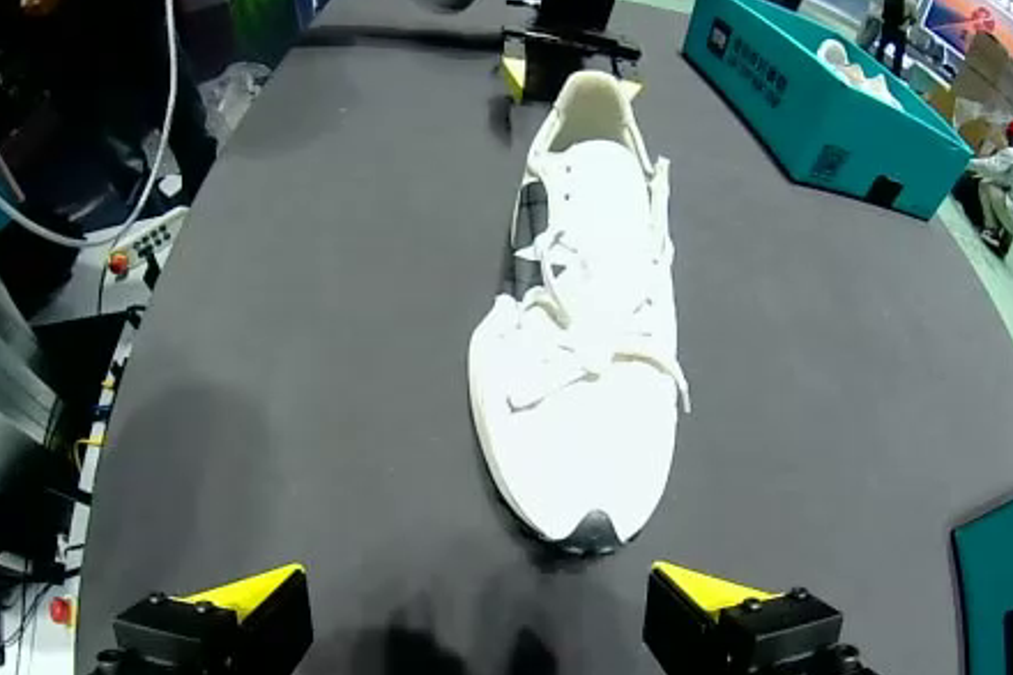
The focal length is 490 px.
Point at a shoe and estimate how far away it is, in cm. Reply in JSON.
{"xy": [576, 388], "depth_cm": 21.5}
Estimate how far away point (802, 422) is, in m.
0.278
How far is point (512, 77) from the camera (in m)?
0.354
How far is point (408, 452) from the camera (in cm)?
26.1
